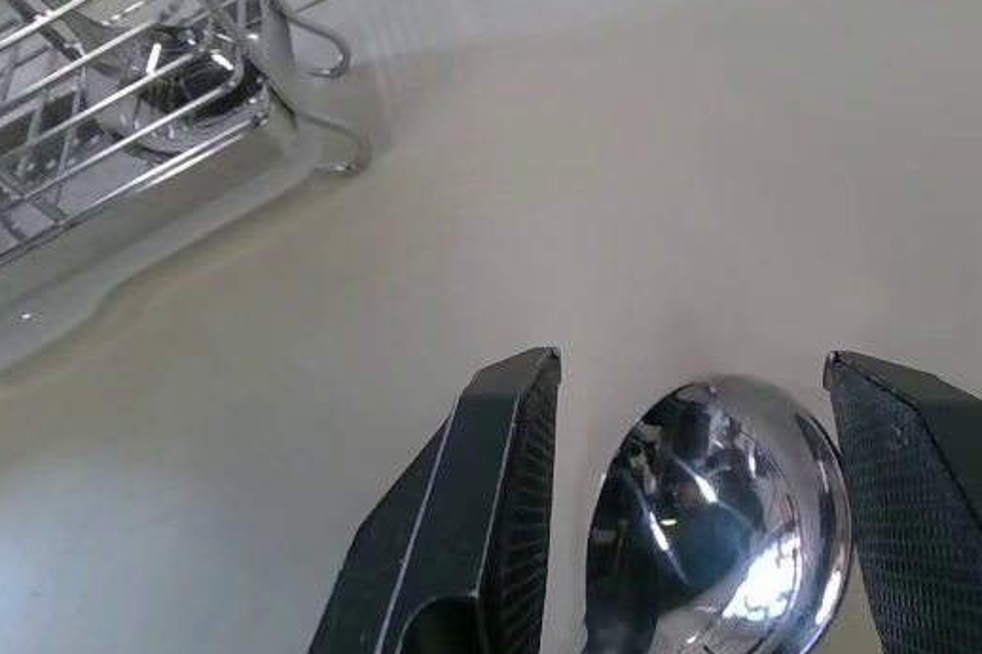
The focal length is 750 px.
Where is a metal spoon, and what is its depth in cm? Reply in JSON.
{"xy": [721, 545], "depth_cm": 11.0}
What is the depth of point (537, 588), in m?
0.076
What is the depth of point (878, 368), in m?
0.093
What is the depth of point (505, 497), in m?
0.066
